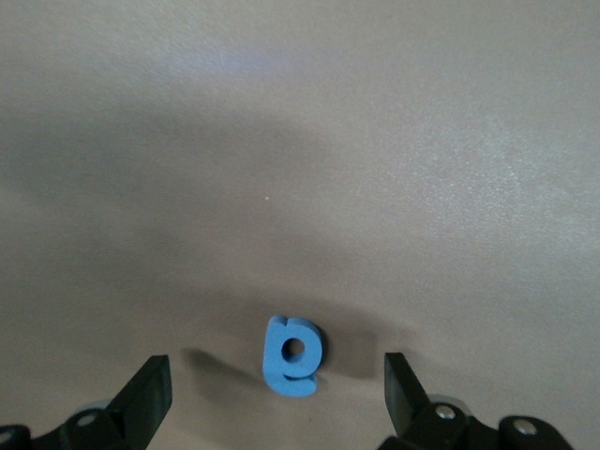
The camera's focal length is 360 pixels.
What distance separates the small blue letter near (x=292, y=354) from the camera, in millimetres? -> approx. 153 millimetres
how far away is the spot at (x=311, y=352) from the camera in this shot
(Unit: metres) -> approx. 0.148 metres
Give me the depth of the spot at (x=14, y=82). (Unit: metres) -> approx. 0.142 metres
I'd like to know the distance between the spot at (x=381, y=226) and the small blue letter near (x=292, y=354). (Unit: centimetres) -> approx. 6.5 centimetres
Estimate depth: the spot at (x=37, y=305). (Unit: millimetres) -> approx. 159 millimetres
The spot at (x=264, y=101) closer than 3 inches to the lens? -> no
